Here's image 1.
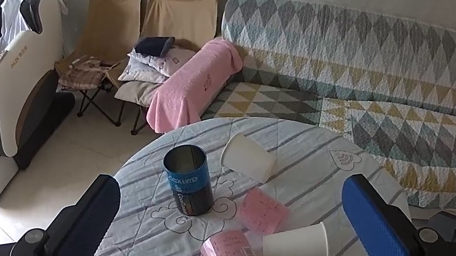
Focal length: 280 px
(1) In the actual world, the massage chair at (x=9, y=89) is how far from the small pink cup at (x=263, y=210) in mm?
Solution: 1542 millimeters
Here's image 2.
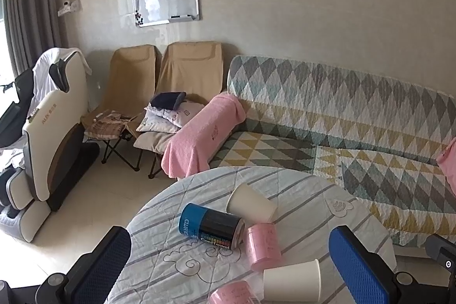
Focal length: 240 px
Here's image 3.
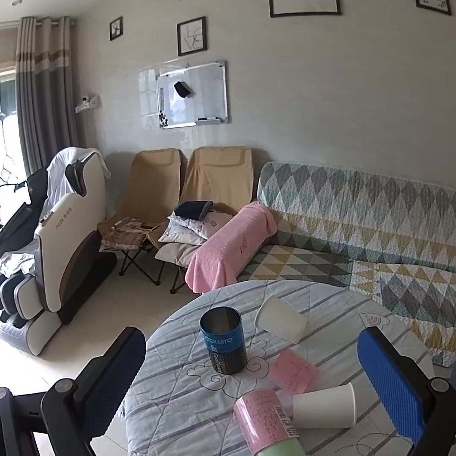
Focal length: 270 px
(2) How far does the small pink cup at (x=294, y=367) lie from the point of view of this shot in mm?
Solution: 370 millimeters
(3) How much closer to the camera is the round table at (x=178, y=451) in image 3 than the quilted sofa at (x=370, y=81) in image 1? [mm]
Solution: 1019 millimeters
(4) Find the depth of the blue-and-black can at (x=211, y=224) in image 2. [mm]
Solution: 412 millimeters
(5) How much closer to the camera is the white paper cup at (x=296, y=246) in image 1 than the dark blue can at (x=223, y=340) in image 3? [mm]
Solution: 56 millimeters
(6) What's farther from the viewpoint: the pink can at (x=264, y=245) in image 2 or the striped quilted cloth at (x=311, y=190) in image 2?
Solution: the striped quilted cloth
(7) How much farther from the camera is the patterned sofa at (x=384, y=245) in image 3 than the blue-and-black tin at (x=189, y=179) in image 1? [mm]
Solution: 918 millimeters
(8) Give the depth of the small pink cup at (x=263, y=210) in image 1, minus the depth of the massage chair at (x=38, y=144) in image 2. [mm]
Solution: -796 millimeters
